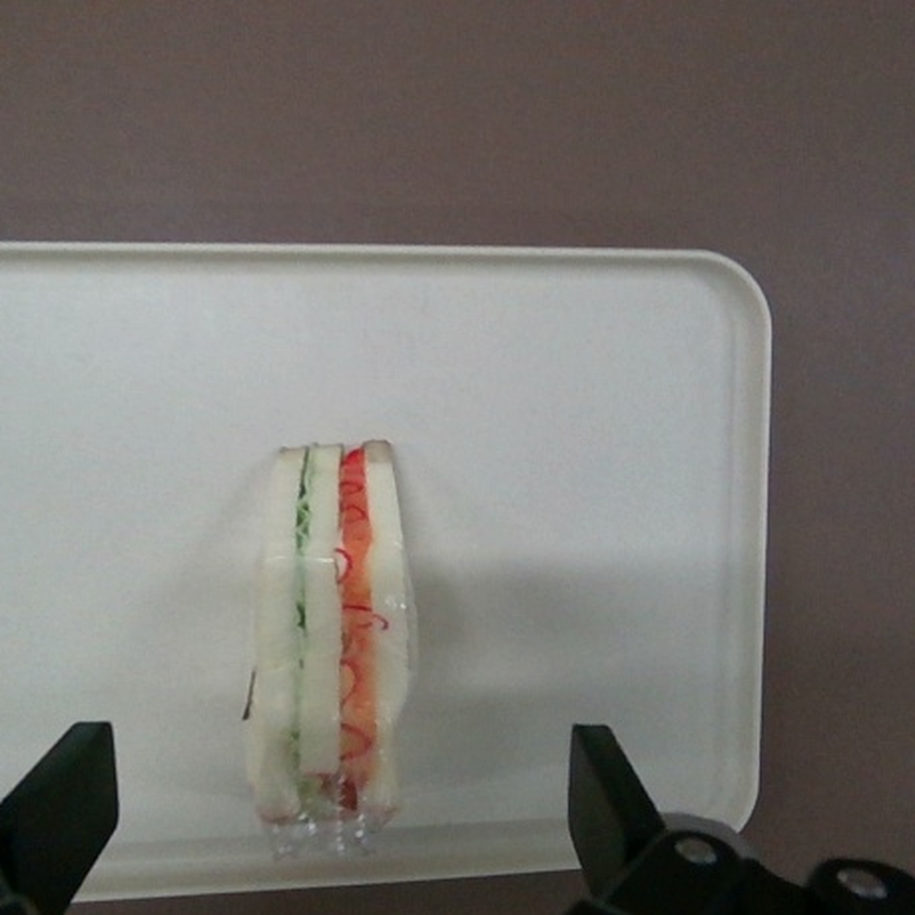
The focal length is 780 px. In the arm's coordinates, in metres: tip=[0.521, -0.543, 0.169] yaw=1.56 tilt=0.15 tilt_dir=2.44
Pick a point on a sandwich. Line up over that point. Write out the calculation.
Sandwich: pixel (335, 634)
Going straight down, the gripper lands at: (340, 629)
Error right in the picture ≈ -0.001 m
Error up in the picture ≈ -0.002 m
Picture right, in the arm's axes = (cos(yaw), sin(yaw)) = (cos(1.56), sin(1.56)) = (0.011, 1.000)
Picture up, in the arm's axes = (-sin(yaw), cos(yaw)) = (-1.000, 0.011)
Move = error right × picture right + error up × picture up = -0.001 × (0.011, 1.000) + (-0.002) × (-1.000, 0.011) = (0.002, -0.001) m
Target = tip + move = (0.521, -0.543) + (0.002, -0.001) = (0.523, -0.544) m
Length of the move = √(0.002² + (-0.001)²) = 0.002 m
Lined up before the move (within 0.02 m)? 0.002 < 0.02, so yes
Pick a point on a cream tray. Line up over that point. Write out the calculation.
Cream tray: pixel (24, 441)
Going straight down, the gripper lands at: (340, 629)
Error right in the picture ≈ -0.124 m
Error up in the picture ≈ 0.066 m
Picture right, in the arm's axes = (cos(yaw), sin(yaw)) = (cos(1.56), sin(1.56)) = (0.011, 1.000)
Picture up, in the arm's axes = (-sin(yaw), cos(yaw)) = (-1.000, 0.011)
Move = error right × picture right + error up × picture up = -0.124 × (0.011, 1.000) + 0.066 × (-1.000, 0.011) = (-0.067, -0.123) m
Target = tip + move = (0.521, -0.543) + (-0.067, -0.123) = (0.454, -0.666) m
Length of the move = √((-0.067)² + (-0.123)²) = 0.140 m
Lined up before the move (within 0.02 m)? 0.140 ≥ 0.02, so no
